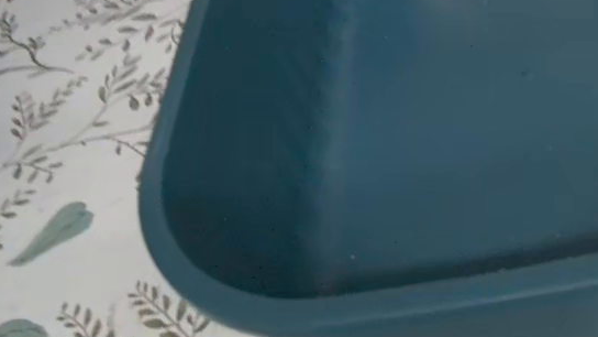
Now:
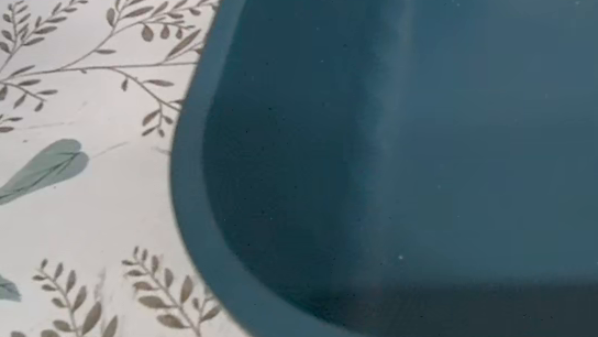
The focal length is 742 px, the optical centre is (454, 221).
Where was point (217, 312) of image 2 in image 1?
[205, 323]
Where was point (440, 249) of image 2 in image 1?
[382, 245]
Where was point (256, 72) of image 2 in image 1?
[205, 121]
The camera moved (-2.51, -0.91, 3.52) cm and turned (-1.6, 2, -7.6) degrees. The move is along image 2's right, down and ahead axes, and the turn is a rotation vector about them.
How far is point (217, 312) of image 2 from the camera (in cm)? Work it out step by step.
In image 1: (205, 323)
Lens distortion: small, but non-square pixels can throw off triangulation
Estimated depth ~ 18.2 cm
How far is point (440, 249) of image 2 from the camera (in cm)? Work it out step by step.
In image 1: (382, 245)
Lens distortion: small
Corrected for the turn = (382, 245) rotated by (1.6, -2, 7.6) degrees = (355, 213)
Shift in x = 355 - 440 = -85 px
Pixels from centre = 355 - 454 = -99 px
Depth = (focal length * move right - pixels from centre * move ahead) / shift = (742 * (-2.51) - (-99) * 3.52) / (-85) = (-1862.42 - (-348.48)) / (-85) = -1513.94 / (-85) = 17.8 cm
